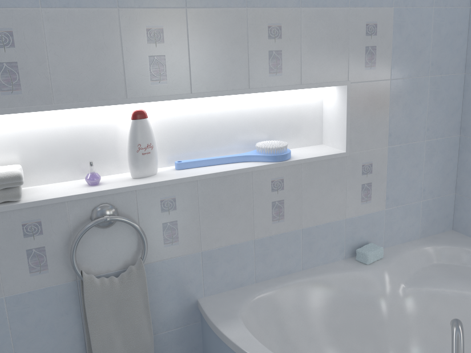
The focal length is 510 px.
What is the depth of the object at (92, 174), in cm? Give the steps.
Opposite edges: (93, 161), (87, 183)
Physical size ~ 8.8 cm
Size in pixels = sqrt((93 - 87)**2 + (183 - 161)**2) = 23 px
Depth = focal length * physical size / size in pixels = 510 * 8.8 / 23 = 195.1 cm
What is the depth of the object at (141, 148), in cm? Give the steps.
Opposite edges: (139, 110), (144, 177)
Physical size ~ 27.6 cm
Size in pixels = sqrt((144 - 139)**2 + (177 - 110)**2) = 67 px
Depth = focal length * physical size / size in pixels = 510 * 27.6 / 67 = 210.1 cm
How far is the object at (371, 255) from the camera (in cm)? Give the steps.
Opposite edges: (356, 260), (383, 247)
Physical size ~ 14.8 cm
Size in pixels = sqrt((383 - 356)**2 + (260 - 247)**2) = 30 px
Depth = focal length * physical size / size in pixels = 510 * 14.8 / 30 = 251.6 cm
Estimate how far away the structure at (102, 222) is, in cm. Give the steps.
Opposite edges: (71, 246), (147, 246)
Physical size ~ 29.4 cm
Size in pixels = 147 - 71 = 76 px
Depth = focal length * physical size / size in pixels = 510 * 29.4 / 76 = 197.3 cm
